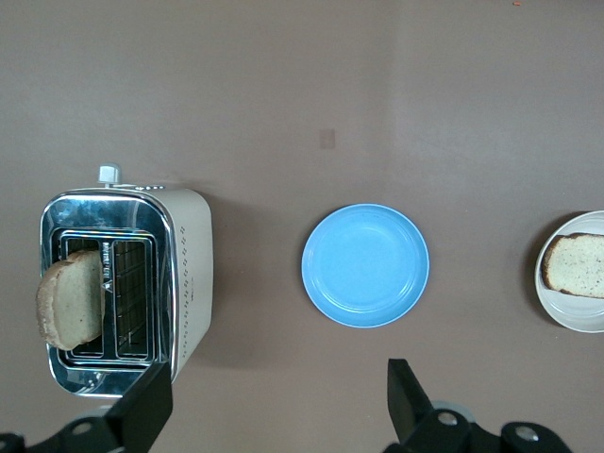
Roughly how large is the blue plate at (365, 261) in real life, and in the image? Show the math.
True size ≈ 19.8 cm
Edge pixels: (302, 265), (428, 265)
Size in pixels = 428 − 302 = 126 px
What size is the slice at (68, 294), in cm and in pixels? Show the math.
True size ≈ 9.9 cm
Edge pixels: (67, 258), (71, 348)
Size in pixels = √((71 − 67)² + (348 − 258)²) = 90 px
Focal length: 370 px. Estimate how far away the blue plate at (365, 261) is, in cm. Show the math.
Depth = focal length × true size ÷ size in pixels = 370 × 19.8 ÷ 126 = 58.1 cm
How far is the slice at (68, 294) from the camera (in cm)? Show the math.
Depth = focal length × true size ÷ size in pixels = 370 × 9.9 ÷ 90 = 40.7 cm
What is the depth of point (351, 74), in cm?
55.2
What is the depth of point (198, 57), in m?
0.549
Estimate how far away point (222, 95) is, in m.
0.556
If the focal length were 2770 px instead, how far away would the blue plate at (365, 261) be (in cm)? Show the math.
Depth = focal length × true size ÷ size in pixels = 2770 × 19.8 ÷ 126 = 435.3 cm
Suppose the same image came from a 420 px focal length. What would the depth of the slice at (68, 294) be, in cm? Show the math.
Depth = focal length × true size ÷ size in pixels = 420 × 9.9 ÷ 90 = 46.2 cm
